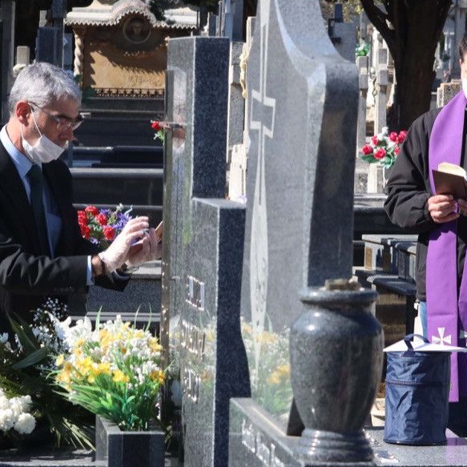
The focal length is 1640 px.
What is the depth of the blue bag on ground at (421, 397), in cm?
540.6
